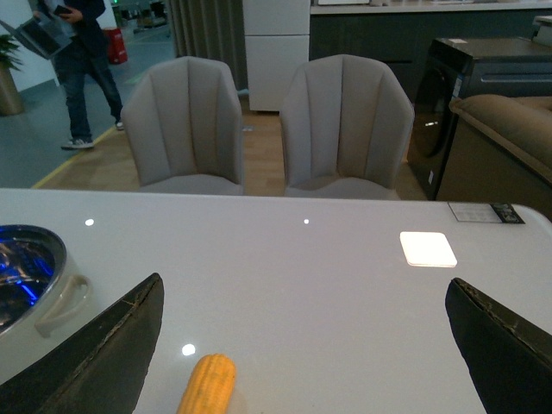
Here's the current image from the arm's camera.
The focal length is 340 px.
Pixel (272, 375) or pixel (200, 247), farther from camera? Reply in plain English.
Comparing how far pixel (272, 375) and pixel (200, 247) are from the camera, the farther is pixel (200, 247).
For this photo, is pixel (251, 373) or pixel (139, 175) closer to the camera? Reply in plain English.
Checking pixel (251, 373) against pixel (139, 175), the one with less depth is pixel (251, 373).
In this picture, how far from the camera is pixel (405, 397)? Reply in plain English.
Pixel (405, 397) appears at a camera distance of 0.412 m.
How much distance separates the camera from pixel (189, 96)? Reply in plain English.
Pixel (189, 96) appears at a camera distance of 1.145 m.
Depth of pixel (204, 390) from the viewer? Reply in plain English.
The depth at pixel (204, 390) is 0.368 m.
need distance pixel (139, 175) to pixel (204, 390)
Reply in plain English.
The distance separating pixel (139, 175) and pixel (204, 390) is roughly 1.006 m.
